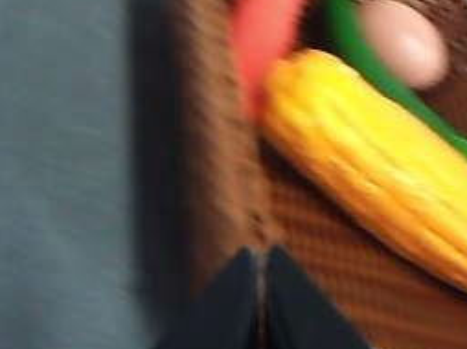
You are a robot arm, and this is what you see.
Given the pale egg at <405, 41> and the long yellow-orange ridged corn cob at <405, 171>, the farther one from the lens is the pale egg.
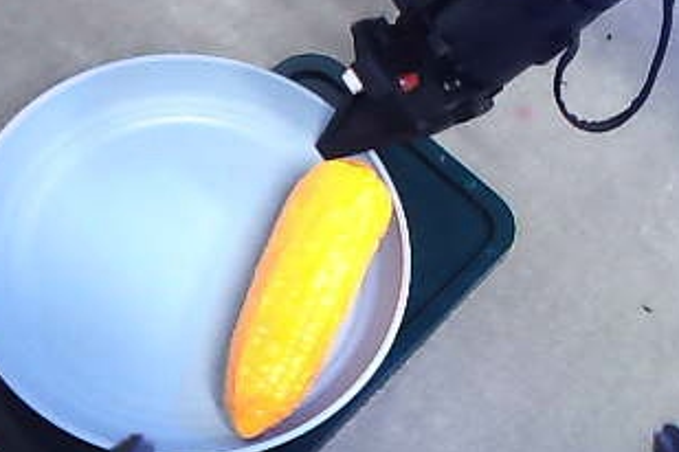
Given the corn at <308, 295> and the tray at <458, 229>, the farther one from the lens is the tray.
